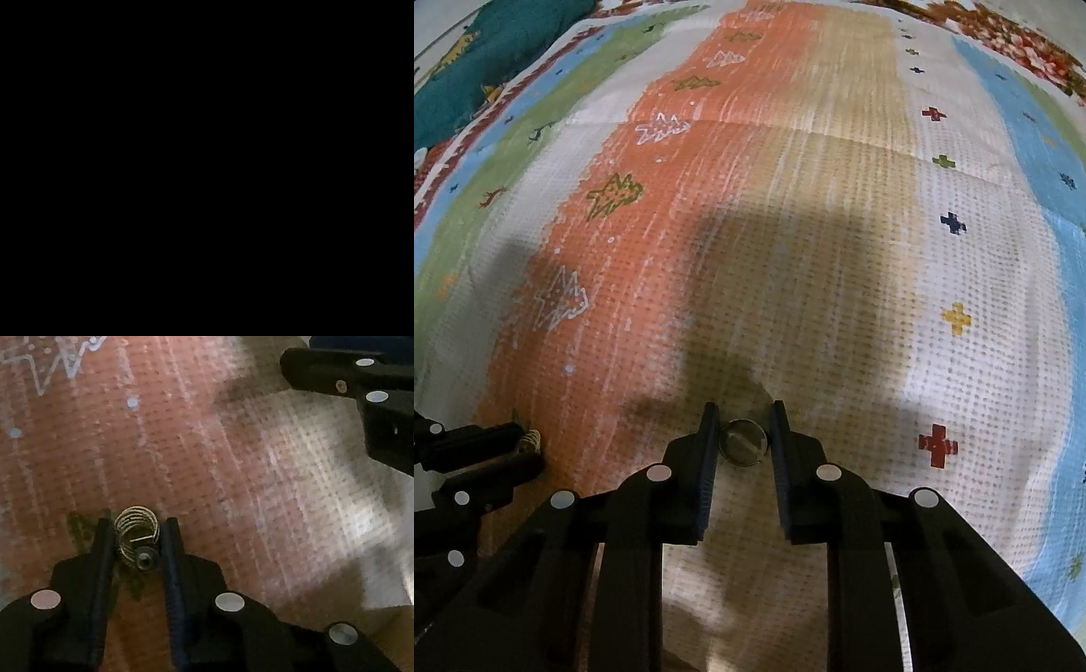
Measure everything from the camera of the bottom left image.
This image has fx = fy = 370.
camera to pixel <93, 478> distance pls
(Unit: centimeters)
12.2 centimeters

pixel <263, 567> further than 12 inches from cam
No

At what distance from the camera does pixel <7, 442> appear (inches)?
4.4 inches

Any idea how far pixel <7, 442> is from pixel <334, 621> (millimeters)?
147 millimeters

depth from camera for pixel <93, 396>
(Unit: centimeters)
12.5 centimeters

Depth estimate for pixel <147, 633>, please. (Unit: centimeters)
12.3 centimeters

